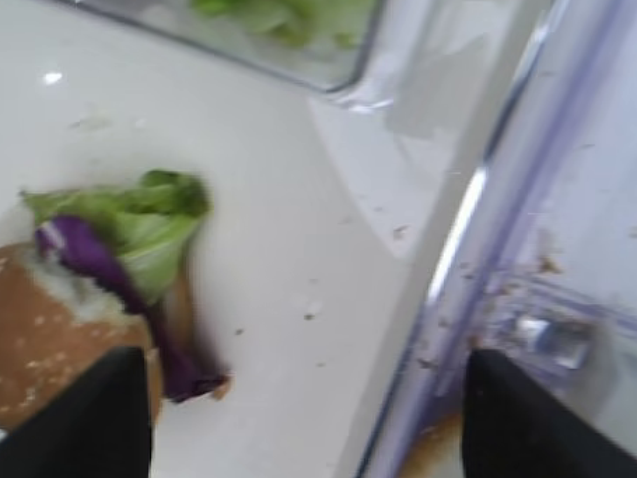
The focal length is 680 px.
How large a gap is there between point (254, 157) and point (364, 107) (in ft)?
0.255

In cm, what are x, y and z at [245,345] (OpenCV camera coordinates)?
(-3.0, 4.3, 27.8)

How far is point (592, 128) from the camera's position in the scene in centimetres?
21.5

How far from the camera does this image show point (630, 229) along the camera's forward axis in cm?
22.4

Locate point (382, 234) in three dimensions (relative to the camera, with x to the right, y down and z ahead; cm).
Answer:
(2.3, -0.2, 24.6)

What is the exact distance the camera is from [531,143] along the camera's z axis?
0.222 metres

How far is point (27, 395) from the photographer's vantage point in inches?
9.08

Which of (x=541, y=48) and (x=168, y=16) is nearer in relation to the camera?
(x=541, y=48)

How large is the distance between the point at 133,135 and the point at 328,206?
0.080 meters

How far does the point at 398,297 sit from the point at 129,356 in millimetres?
153

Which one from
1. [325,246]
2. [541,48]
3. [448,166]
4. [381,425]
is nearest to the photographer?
[541,48]

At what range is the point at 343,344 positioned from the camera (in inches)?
10.49

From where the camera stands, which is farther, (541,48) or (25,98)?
(25,98)

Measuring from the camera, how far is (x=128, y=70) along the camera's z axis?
0.822 feet

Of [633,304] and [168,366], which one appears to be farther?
[168,366]

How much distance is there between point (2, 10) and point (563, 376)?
0.246 metres

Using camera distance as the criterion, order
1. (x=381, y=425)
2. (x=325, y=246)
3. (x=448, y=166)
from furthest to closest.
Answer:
(x=381, y=425)
(x=325, y=246)
(x=448, y=166)

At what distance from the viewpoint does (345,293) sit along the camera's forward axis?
0.258 meters

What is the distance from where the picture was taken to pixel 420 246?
244 millimetres

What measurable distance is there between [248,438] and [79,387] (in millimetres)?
204

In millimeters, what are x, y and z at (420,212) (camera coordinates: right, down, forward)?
(36, -9, 239)

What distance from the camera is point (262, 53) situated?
7.91 inches

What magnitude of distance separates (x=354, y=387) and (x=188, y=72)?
13.6 cm
